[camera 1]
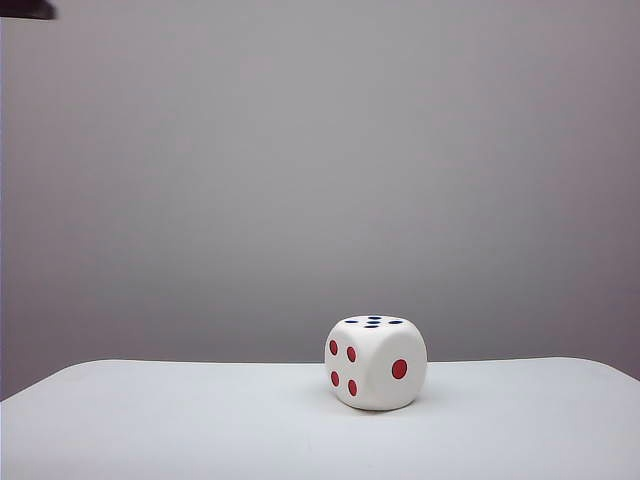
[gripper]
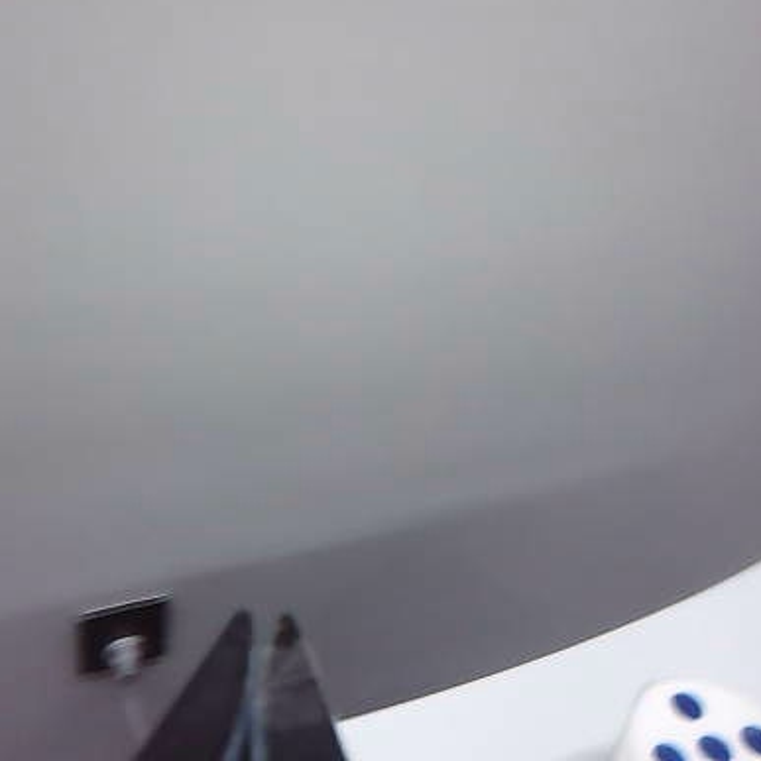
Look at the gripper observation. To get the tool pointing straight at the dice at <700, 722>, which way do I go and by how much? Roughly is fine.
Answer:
right: 18 cm, down: 32 cm
